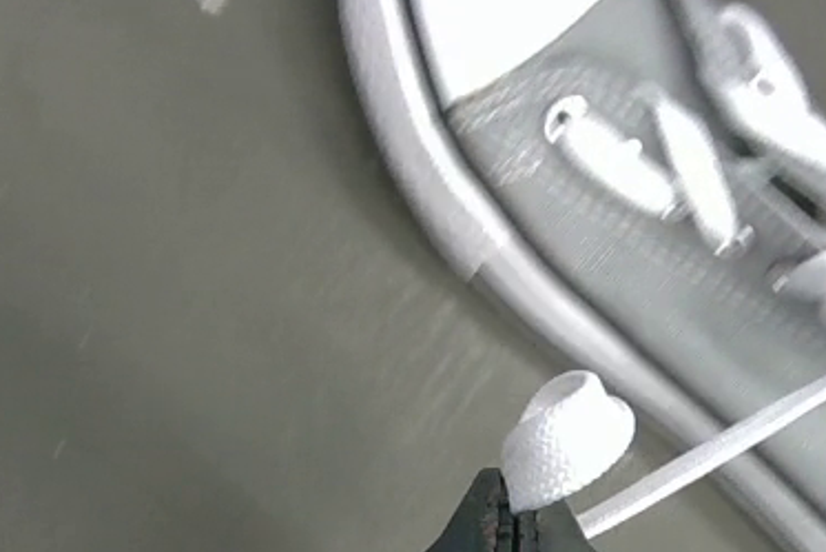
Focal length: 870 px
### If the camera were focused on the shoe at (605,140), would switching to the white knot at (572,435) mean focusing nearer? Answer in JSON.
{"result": "yes"}

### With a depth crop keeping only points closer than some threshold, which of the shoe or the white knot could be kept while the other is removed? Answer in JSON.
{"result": "the white knot"}

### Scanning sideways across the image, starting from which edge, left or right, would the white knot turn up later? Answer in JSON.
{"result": "left"}

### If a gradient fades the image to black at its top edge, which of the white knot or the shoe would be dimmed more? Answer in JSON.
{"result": "the shoe"}

